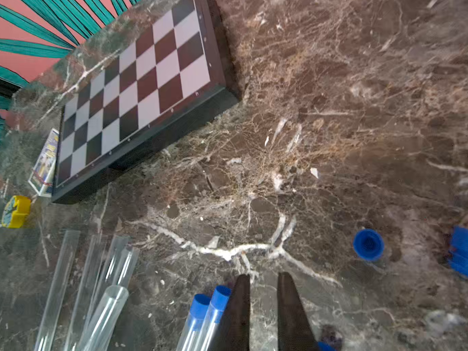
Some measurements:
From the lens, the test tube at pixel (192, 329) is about 6.9 in away.
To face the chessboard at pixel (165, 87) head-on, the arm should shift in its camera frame up.
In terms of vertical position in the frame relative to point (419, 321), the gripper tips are further up.
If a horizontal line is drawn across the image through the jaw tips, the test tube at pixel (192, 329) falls below it.
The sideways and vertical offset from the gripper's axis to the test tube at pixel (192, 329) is 2.1 in to the left and 4.0 in down.
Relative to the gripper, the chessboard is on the left.
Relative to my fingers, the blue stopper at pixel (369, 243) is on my right.
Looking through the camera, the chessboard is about 9.4 in away.
